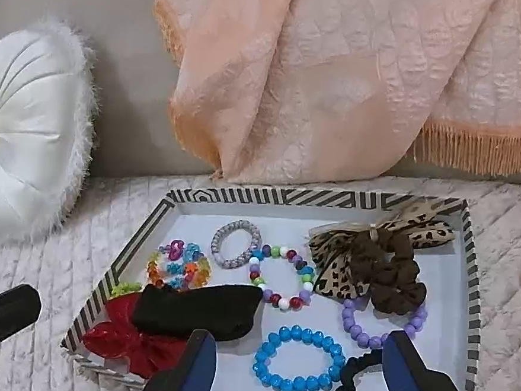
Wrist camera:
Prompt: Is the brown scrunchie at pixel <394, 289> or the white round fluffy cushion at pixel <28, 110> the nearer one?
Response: brown scrunchie

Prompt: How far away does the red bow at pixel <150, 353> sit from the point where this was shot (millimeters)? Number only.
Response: 273

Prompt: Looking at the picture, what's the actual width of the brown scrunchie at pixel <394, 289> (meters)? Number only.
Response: 0.051

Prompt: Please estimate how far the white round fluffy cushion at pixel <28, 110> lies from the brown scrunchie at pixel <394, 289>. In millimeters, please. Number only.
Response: 533

